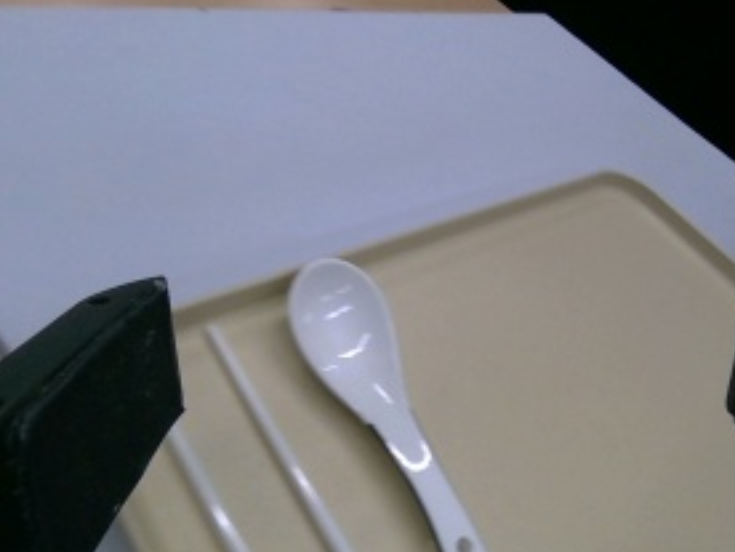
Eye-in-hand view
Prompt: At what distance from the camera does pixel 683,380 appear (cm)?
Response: 29.1 cm

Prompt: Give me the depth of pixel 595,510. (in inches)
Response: 8.8 in

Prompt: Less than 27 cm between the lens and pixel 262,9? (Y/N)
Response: N

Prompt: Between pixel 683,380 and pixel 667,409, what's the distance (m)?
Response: 0.027 m

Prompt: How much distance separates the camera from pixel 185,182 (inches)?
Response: 10.8 in

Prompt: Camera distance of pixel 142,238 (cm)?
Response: 24.4 cm

